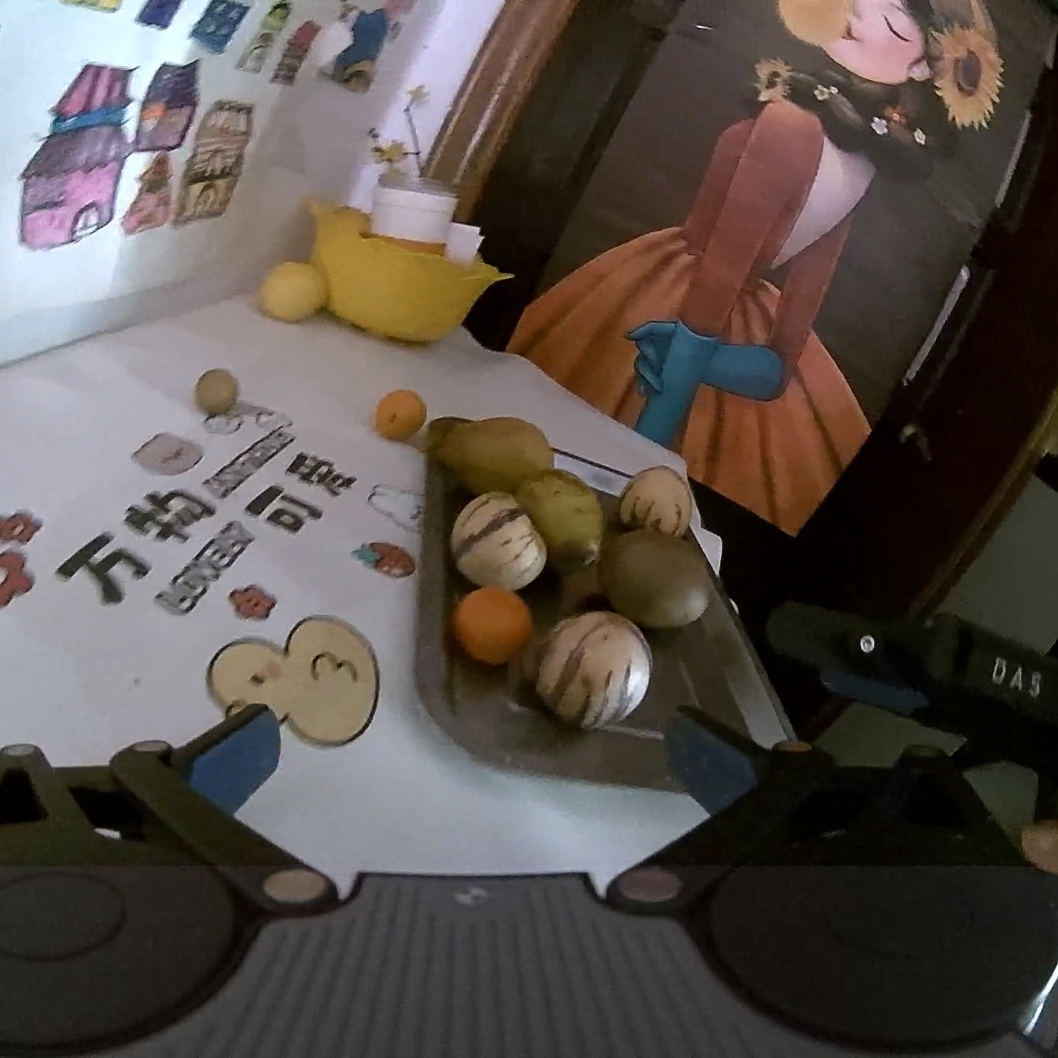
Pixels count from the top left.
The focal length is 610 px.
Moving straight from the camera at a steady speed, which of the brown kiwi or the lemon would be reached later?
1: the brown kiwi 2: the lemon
2
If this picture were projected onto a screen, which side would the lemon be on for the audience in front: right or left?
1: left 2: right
1
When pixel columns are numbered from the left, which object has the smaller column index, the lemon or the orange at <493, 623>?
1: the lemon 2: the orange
1
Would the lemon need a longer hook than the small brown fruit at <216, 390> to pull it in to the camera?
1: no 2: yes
2
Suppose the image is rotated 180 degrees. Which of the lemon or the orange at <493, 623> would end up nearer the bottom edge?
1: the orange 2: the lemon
2
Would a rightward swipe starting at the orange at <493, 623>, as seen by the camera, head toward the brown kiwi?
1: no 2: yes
2
